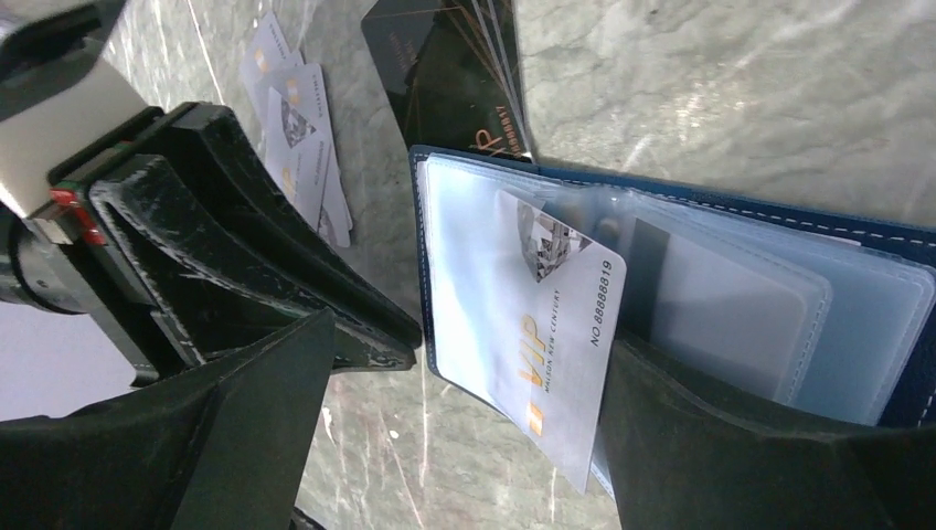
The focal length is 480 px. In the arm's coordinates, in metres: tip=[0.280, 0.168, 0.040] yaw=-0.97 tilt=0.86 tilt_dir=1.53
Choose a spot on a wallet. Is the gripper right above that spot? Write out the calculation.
Wallet: pixel (778, 293)
Spot straight below the gripper: (498, 302)
Gap right in the image: about 0.078 m
Gap up in the image: about 0.029 m
Image right, in the arm's axes = (cos(yaw), sin(yaw)) = (cos(-0.97), sin(-0.97)) = (0.565, -0.825)
Image up, in the arm's axes = (-sin(yaw), cos(yaw)) = (0.825, 0.565)
Move = gap right * image right + gap up * image up = 0.078 * (0.565, -0.825) + 0.029 * (0.825, 0.565) = (0.068, -0.048) m
Target = tip + move = (0.280, 0.168) + (0.068, -0.048) = (0.348, 0.120) m
Distance to move = sqrt(0.068^2 + (-0.048)^2) = 0.083 m
Lined up (within 0.02 m)? 0.083 >= 0.02, so no
